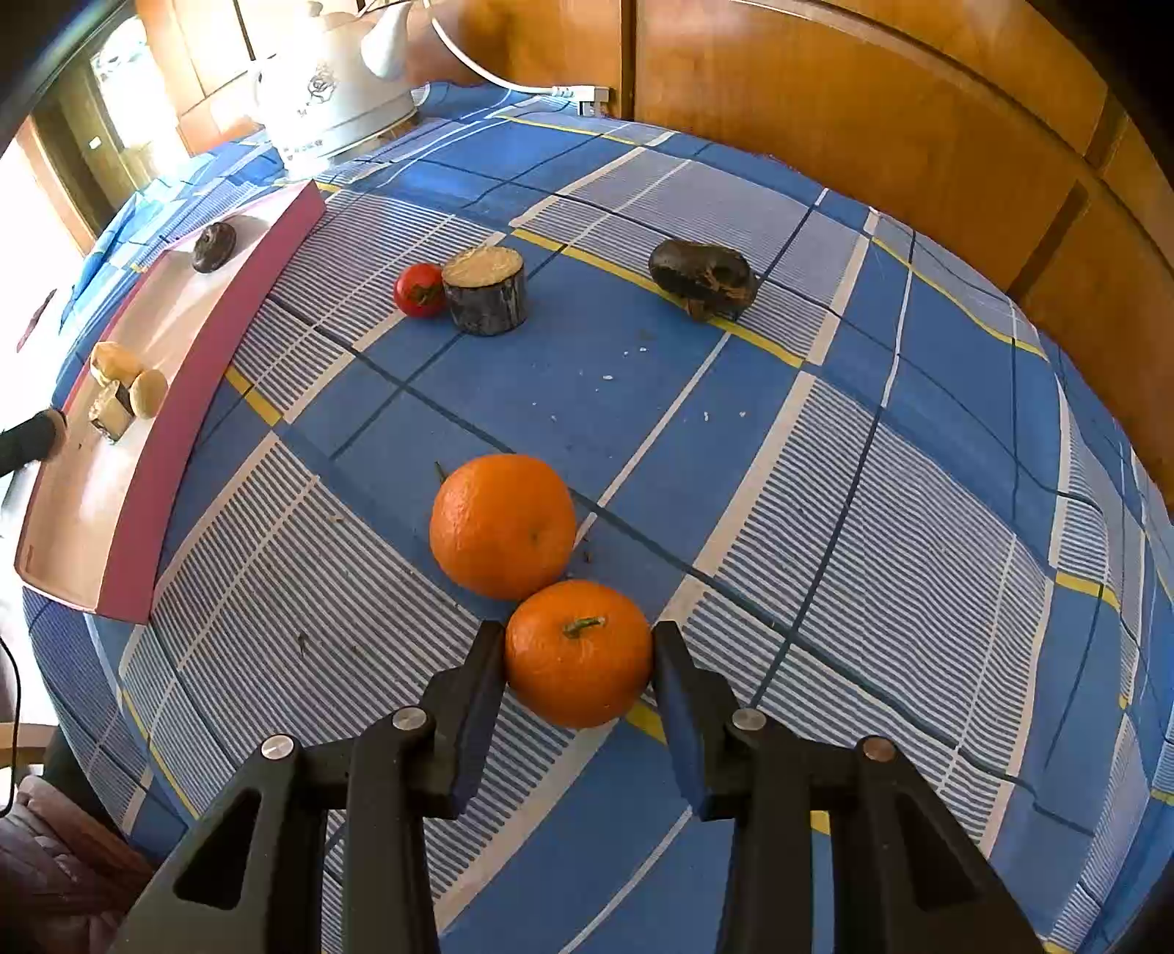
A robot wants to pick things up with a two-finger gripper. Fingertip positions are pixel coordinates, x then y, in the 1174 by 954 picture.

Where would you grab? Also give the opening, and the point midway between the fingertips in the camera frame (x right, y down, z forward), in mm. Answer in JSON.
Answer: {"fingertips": [[468, 354], [528, 253]], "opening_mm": 70, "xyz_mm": [-33, -93, 178]}

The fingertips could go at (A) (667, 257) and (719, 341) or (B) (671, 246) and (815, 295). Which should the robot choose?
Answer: A

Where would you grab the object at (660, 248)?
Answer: [[616, 274], [777, 329]]

